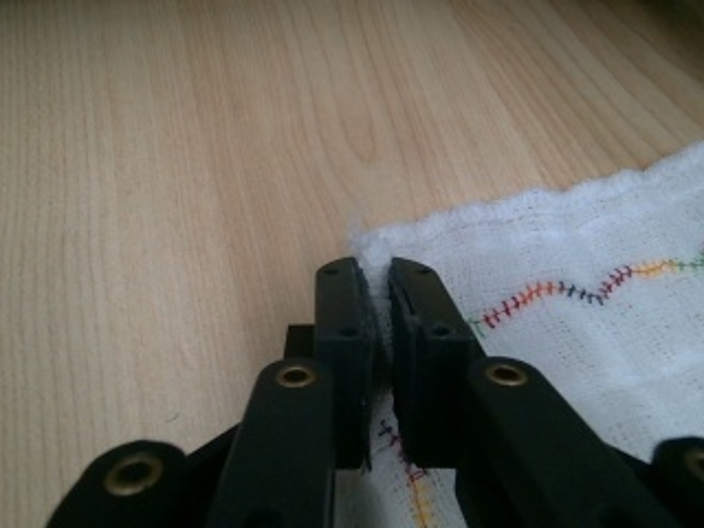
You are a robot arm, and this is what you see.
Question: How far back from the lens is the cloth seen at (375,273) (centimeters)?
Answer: Roughly 10.3 centimeters.

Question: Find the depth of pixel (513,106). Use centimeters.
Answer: 15.1 centimeters from the camera.

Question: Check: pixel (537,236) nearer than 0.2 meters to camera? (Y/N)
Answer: Y

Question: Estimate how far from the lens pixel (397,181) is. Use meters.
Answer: About 0.134 meters from the camera.

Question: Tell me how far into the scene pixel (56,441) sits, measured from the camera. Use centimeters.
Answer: 9.7 centimeters or so.

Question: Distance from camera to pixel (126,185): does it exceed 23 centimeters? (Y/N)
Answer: N

